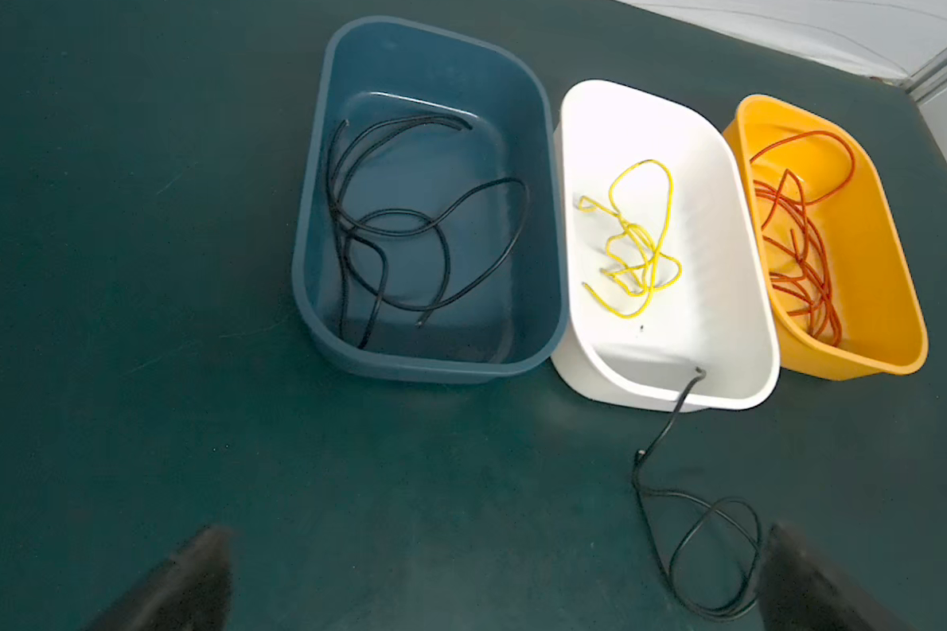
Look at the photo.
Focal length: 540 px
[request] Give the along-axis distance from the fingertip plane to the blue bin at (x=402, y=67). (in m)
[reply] 0.372m
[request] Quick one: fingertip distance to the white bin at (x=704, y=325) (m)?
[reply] 0.383m
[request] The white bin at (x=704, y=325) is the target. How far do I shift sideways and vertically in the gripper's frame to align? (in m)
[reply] right by 0.178m, down by 0.155m
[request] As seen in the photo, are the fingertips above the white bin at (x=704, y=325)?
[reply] no
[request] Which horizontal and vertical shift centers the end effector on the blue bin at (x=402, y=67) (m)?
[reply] left by 0.063m, up by 0.023m
